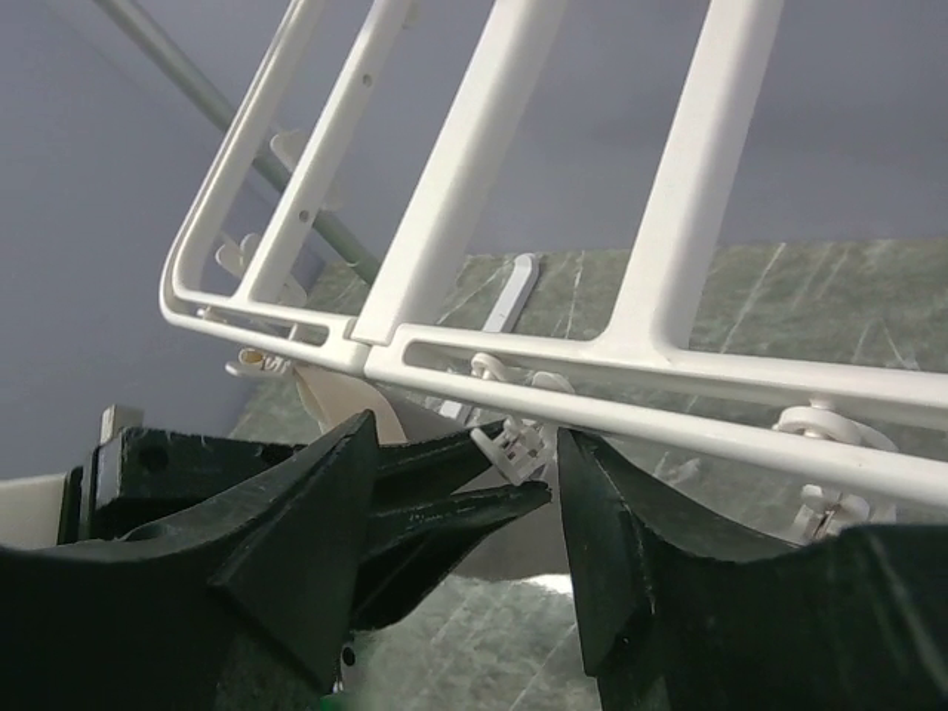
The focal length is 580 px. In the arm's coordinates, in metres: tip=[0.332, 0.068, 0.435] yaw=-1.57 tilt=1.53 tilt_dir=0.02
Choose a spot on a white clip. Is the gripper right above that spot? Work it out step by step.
White clip: at (522, 451)
Going straight down, the gripper lands at: (753, 669)
Gap right in the picture ≈ -0.004 m
Gap up in the picture ≈ 0.012 m
Picture right, in the arm's axes = (cos(yaw), sin(yaw)) = (cos(-1.57), sin(-1.57)) = (0.001, -1.000)
Picture up, in the arm's axes = (-sin(yaw), cos(yaw)) = (1.000, 0.001)
Move = gap right * picture right + gap up * picture up = -0.004 * (0.001, -1.000) + 0.012 * (1.000, 0.001) = (0.012, 0.004) m
New position = tip + move = (0.332, 0.068) + (0.012, 0.004) = (0.344, 0.072) m
Distance to move = sqrt(0.012^2 + 0.004^2) = 0.013 m
Lined up (within 0.02 m)? 0.013 < 0.02, so yes
